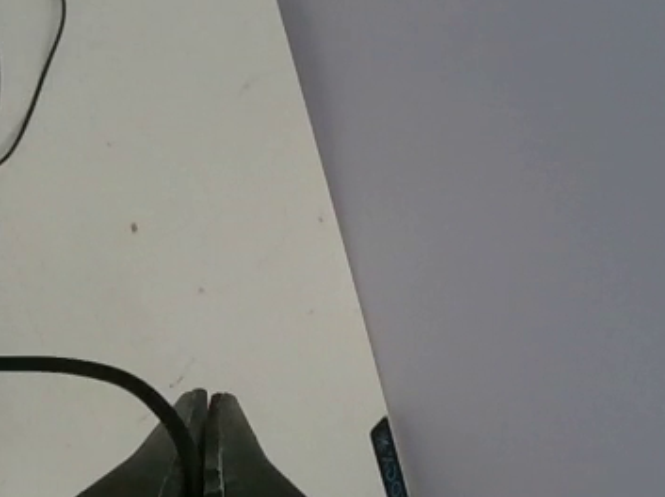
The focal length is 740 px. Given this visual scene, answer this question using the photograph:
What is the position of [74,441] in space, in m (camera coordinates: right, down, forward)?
(-0.160, 0.119, 0.434)

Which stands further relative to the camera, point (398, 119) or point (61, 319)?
point (398, 119)

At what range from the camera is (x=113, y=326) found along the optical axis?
0.466m

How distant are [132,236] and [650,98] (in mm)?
346

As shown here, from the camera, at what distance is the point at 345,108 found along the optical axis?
0.631m

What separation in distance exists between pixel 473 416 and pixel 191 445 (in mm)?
603

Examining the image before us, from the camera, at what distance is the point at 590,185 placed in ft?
1.806

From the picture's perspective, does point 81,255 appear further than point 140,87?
No

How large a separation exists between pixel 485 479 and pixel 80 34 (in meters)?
0.519

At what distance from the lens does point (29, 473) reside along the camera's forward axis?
1.338ft

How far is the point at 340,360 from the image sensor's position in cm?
66.2

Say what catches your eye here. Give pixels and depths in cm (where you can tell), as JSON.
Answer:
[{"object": "cord", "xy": [12, 364]}, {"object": "small label", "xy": [385, 473], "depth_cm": 71.3}]

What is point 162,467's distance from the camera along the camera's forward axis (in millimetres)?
95

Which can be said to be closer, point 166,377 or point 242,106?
point 166,377

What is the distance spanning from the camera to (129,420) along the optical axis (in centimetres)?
47.0

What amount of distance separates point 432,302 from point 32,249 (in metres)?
0.355

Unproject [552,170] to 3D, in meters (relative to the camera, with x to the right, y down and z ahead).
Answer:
(0.156, -0.054, 0.560)

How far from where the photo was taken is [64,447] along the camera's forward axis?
42.9 centimetres
